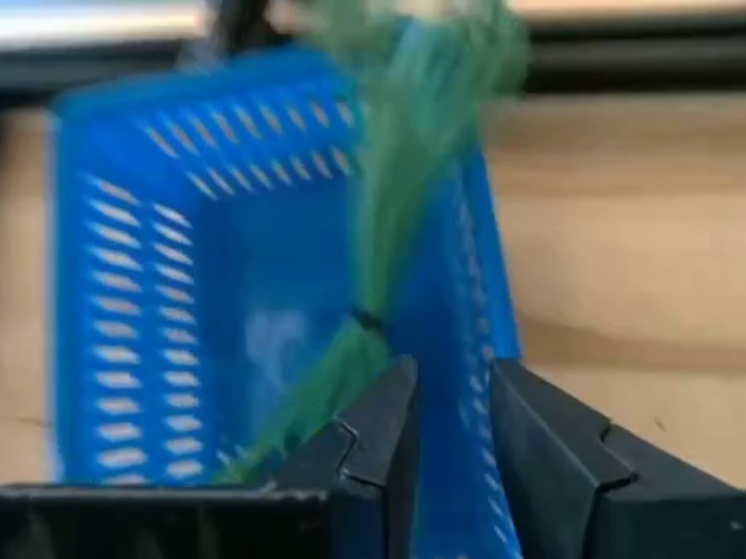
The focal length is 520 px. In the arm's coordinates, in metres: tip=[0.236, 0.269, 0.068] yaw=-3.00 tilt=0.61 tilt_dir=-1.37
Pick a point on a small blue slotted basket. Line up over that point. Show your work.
Small blue slotted basket: pixel (204, 157)
Where the gripper would land: (443, 400)
Offset right in the image ≈ -0.078 m
Offset up in the image ≈ 0.079 m
Image right, in the arm's axes = (cos(yaw), sin(yaw)) = (cos(-3.00), sin(-3.00)) = (-0.990, -0.141)
Image up, in the arm's axes = (-sin(yaw), cos(yaw)) = (0.141, -0.990)
Move = offset right · image right + offset up · image up = -0.078 · (-0.990, -0.141) + 0.079 · (0.141, -0.990) = (0.088, -0.067) m
Target = tip + move = (0.236, 0.269) + (0.088, -0.067) = (0.324, 0.202) m
Distance to move = √(0.088² + (-0.067)²) = 0.111 m
Already lined up (within 0.02 m)? 0.111 ≥ 0.02, so no
